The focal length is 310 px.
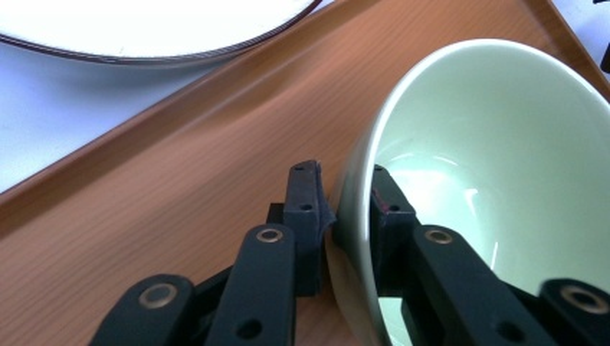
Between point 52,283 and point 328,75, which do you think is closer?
point 52,283

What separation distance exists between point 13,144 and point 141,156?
0.129 ft

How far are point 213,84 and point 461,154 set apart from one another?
11.0 cm

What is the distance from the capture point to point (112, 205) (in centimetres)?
10.9

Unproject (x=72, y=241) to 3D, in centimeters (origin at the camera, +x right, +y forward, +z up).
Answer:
(-7.7, 10.2, -2.2)

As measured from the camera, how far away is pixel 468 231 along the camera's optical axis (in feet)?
0.465

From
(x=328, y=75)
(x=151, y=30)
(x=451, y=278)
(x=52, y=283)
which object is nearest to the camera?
(x=451, y=278)

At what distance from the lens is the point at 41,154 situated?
0.106 m

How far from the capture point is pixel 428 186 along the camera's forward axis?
13.8 centimetres

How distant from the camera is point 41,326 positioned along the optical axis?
95 mm

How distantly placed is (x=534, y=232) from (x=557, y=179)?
27 millimetres

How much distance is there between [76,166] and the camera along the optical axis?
0.100 meters

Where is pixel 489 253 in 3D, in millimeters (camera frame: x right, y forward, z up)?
(84, 141, -36)

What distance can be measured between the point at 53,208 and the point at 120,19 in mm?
73

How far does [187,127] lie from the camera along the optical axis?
0.402ft

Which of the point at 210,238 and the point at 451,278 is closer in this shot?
the point at 451,278

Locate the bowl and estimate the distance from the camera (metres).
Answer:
(488,136), 0.125 metres

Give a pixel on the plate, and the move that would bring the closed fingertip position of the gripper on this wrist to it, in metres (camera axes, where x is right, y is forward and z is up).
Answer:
[144,22], offset (-0.072, 0.008, 0.066)

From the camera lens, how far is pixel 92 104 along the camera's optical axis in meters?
0.115
